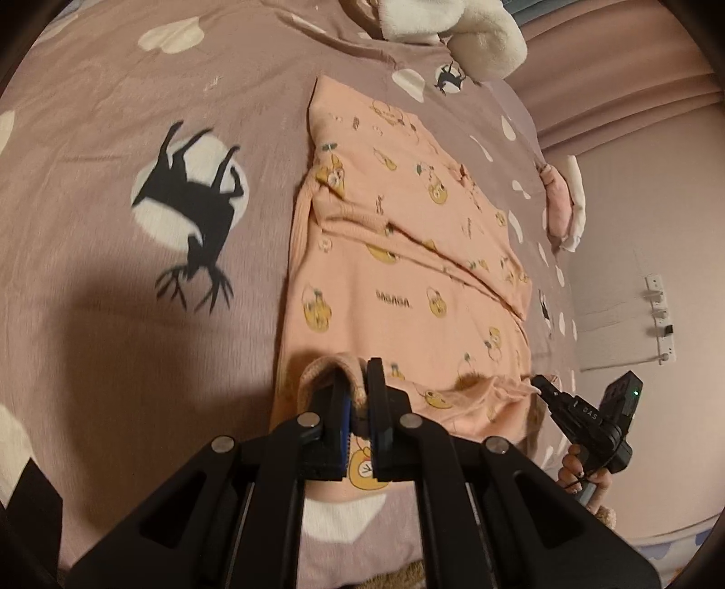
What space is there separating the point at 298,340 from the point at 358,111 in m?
0.223

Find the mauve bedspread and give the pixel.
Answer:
(113, 295)

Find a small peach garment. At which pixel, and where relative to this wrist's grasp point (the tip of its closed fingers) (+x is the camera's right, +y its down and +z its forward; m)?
(399,290), offset (0.025, -0.039, 0.064)

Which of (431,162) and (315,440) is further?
(431,162)

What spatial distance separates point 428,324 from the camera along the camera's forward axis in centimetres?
20.7

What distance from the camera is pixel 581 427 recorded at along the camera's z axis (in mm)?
240

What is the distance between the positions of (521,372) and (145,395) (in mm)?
383

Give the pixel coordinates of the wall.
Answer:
(635, 226)

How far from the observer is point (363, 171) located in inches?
7.22

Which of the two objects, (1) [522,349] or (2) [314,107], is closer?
(2) [314,107]

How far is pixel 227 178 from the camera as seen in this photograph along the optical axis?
0.434ft

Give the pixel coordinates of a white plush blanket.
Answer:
(476, 32)

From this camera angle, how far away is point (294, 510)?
44mm

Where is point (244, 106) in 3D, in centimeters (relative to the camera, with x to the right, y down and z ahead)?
(-8.2, -13.2, 14.7)

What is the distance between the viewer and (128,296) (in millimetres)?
88

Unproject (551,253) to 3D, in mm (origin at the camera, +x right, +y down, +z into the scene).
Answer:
(563, -130, 690)

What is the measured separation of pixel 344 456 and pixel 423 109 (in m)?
0.428

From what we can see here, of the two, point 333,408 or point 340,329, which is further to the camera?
point 340,329

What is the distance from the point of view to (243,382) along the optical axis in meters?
0.115

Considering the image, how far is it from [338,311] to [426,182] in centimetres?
17.2

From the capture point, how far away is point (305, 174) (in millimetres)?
169
